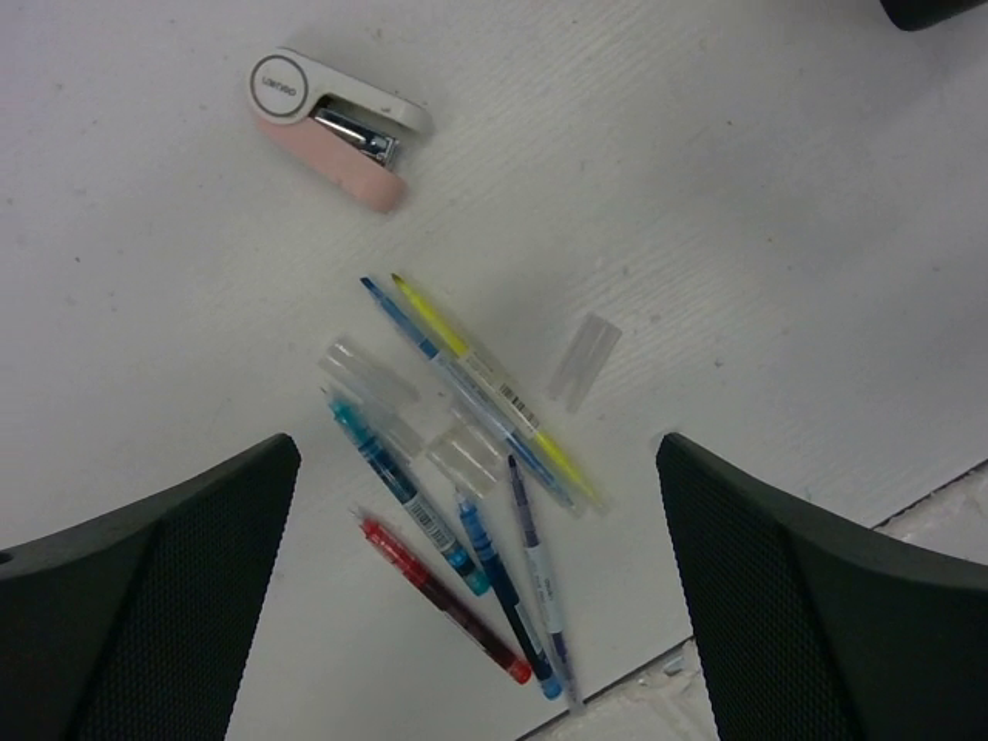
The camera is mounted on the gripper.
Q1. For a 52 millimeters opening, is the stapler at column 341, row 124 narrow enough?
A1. Yes

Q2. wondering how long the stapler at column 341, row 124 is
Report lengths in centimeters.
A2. 5.6 centimeters

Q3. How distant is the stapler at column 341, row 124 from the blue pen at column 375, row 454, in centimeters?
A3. 13.9 centimeters

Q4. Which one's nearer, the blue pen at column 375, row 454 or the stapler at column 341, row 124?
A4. The stapler

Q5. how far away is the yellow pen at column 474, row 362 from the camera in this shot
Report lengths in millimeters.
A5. 263 millimeters

